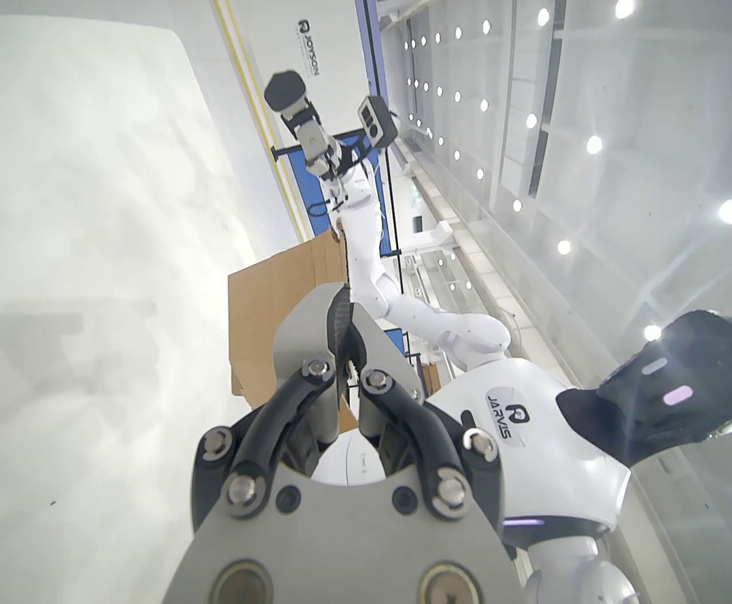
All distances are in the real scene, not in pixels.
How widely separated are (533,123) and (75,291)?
5.210 meters

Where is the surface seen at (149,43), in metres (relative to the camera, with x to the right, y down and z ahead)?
(-0.303, -0.397, 0.371)

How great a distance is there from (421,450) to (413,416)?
11 mm

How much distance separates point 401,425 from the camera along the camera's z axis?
77 millimetres

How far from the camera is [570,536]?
0.346 meters

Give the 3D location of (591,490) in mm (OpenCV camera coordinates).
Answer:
(342, 261, 358)

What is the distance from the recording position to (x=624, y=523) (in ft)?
8.727

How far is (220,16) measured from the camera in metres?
2.019

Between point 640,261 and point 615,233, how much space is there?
1.426 feet

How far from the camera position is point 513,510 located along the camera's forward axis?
1.212 feet

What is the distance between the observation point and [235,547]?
1.94 inches

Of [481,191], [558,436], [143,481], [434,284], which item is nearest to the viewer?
[143,481]

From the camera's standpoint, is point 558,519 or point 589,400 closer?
point 558,519

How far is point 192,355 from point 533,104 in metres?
5.188

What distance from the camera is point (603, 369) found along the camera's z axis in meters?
3.575

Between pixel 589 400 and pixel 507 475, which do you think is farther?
pixel 589 400

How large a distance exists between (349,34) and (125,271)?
2924 mm

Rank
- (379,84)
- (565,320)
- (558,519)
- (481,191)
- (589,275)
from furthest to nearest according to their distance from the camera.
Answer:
(481,191) > (565,320) > (589,275) > (379,84) > (558,519)

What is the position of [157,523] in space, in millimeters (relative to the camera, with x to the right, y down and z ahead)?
(-214, 241, 283)

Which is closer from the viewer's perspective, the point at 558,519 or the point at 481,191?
the point at 558,519

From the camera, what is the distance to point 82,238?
257mm

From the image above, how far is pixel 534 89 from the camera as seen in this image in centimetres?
353.9

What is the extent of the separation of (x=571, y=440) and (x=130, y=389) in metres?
0.589
